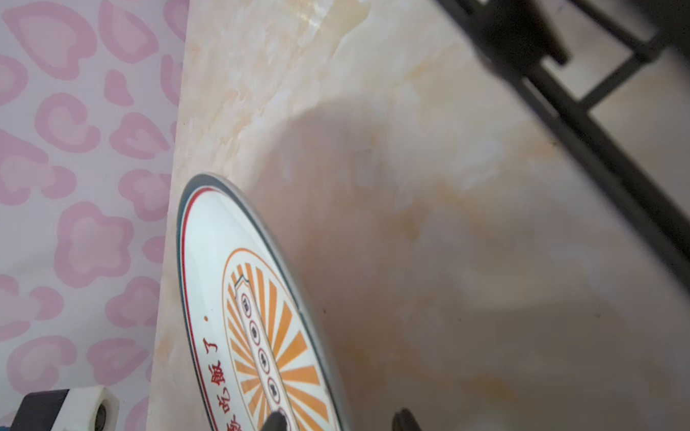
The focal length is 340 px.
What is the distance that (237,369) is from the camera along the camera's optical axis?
184 mm

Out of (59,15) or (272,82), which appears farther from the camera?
(59,15)

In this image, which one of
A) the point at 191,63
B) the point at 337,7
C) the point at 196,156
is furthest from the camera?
the point at 191,63

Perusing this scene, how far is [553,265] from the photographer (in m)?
0.095

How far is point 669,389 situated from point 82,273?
1.578 ft

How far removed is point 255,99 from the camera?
239mm

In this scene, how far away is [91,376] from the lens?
38.2cm

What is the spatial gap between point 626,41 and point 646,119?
2.0 cm

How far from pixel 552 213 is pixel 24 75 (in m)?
0.483

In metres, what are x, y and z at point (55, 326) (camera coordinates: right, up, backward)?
(-0.319, -0.115, -0.361)

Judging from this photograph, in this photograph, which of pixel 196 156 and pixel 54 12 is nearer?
pixel 196 156

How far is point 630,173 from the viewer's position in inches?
3.37

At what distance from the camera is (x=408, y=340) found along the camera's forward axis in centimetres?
12.6

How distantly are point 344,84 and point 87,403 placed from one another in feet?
0.749

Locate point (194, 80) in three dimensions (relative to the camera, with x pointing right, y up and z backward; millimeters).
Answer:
(-149, 124, -340)

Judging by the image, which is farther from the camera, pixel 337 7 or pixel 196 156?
pixel 196 156

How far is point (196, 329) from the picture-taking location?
0.218m

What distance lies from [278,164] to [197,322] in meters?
0.108

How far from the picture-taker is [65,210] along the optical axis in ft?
1.216

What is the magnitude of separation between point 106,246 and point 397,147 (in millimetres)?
401

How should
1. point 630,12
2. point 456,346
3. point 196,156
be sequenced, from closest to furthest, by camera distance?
point 630,12, point 456,346, point 196,156

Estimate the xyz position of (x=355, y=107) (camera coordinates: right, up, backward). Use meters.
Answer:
(0.005, 0.046, -0.162)

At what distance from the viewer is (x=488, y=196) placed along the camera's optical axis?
0.365 ft
